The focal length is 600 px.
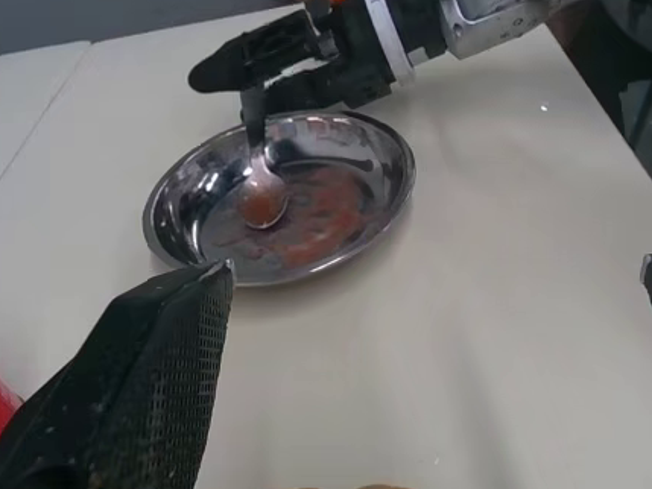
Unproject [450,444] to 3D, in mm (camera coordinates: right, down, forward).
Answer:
(48, 77, 230)

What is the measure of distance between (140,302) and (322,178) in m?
0.289

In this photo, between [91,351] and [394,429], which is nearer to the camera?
[91,351]

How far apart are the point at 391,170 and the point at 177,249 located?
0.122 m

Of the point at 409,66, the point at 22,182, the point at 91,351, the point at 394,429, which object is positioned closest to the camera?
the point at 91,351

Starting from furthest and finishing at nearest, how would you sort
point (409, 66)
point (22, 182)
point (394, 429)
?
point (22, 182) → point (409, 66) → point (394, 429)

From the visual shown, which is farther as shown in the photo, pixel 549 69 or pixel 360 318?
pixel 549 69

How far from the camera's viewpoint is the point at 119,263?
351 mm

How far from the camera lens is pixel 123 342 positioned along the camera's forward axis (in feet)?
0.233

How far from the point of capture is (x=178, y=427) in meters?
0.078

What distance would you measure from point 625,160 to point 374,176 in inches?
5.69

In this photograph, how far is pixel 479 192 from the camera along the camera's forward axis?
33.0cm

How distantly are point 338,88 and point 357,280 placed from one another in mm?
121

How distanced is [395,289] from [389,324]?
2.1 centimetres

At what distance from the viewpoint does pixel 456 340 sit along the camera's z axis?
264 millimetres

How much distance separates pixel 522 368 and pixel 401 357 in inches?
2.03

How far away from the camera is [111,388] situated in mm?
65

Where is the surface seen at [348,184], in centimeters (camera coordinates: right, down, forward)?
(1.4, -3.5, 35.1)

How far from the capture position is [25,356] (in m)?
0.312

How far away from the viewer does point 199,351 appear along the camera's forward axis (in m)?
0.087

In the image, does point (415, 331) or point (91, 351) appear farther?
point (415, 331)

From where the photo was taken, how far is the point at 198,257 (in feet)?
1.078

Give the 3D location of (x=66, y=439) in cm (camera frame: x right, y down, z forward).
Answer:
(-2.5, 1.9, 6.1)
